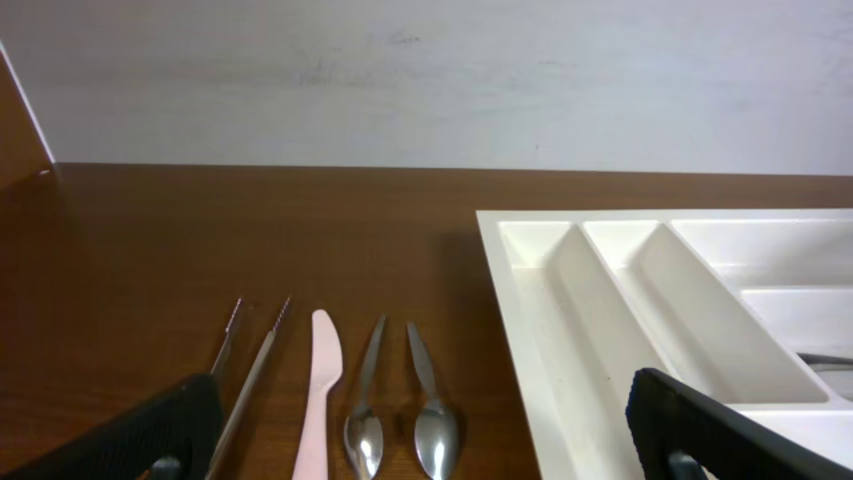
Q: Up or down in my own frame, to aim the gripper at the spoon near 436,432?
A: down
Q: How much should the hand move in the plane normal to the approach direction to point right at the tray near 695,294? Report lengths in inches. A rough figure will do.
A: right 9 inches, down 5 inches
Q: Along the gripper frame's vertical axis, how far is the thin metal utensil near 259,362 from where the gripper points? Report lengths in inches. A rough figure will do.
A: down 6 inches
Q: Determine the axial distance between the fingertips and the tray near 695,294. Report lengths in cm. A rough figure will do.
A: about 23 centimetres
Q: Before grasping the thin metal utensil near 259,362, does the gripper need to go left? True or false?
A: true
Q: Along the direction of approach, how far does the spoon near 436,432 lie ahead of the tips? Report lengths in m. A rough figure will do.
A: about 0.11 metres
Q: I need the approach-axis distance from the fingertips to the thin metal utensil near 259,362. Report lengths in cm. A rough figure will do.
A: about 17 centimetres
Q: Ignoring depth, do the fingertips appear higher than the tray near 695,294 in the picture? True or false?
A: false
